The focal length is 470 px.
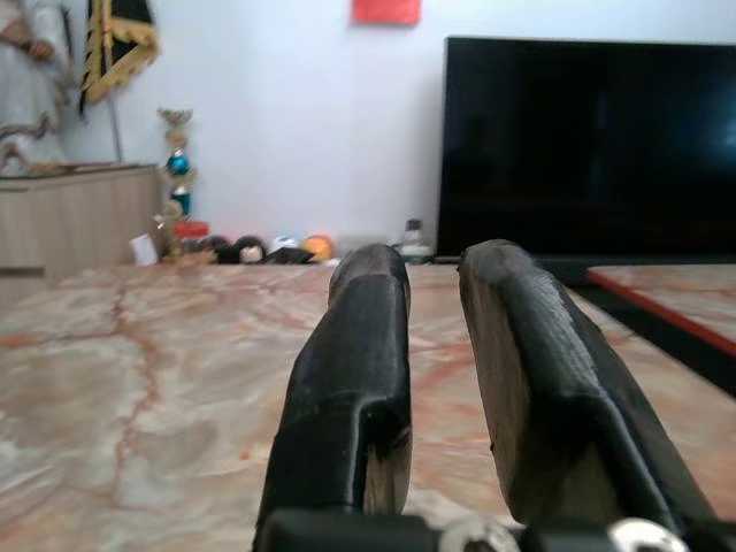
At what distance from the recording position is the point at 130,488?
0.340 meters

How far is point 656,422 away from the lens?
64mm

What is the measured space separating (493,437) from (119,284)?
0.889 meters

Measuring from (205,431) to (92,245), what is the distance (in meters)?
0.877

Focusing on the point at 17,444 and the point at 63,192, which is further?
the point at 63,192

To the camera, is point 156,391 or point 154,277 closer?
point 156,391

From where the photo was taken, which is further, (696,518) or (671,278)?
(671,278)

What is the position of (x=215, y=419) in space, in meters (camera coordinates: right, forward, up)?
(-0.143, 0.430, -0.137)

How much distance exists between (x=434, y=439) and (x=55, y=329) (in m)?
0.536

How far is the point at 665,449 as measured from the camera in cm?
6.2

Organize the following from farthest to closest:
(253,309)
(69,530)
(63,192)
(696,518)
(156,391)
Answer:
(63,192) > (253,309) > (156,391) > (69,530) > (696,518)

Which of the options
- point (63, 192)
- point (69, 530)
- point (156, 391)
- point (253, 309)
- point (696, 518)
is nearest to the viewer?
point (696, 518)

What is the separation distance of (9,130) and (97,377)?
1010mm

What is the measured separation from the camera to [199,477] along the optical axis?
35.3cm

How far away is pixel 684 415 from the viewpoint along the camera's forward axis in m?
0.448

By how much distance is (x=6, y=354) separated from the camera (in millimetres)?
552

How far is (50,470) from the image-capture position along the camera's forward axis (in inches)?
14.02

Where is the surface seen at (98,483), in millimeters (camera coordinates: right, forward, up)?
(-201, 343, -158)

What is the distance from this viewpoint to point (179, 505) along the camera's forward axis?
0.325 meters

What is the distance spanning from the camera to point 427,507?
32.5 cm

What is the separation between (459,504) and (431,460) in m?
0.049

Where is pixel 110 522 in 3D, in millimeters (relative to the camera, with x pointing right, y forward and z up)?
(-172, 308, -167)

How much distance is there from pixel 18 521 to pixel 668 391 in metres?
0.584
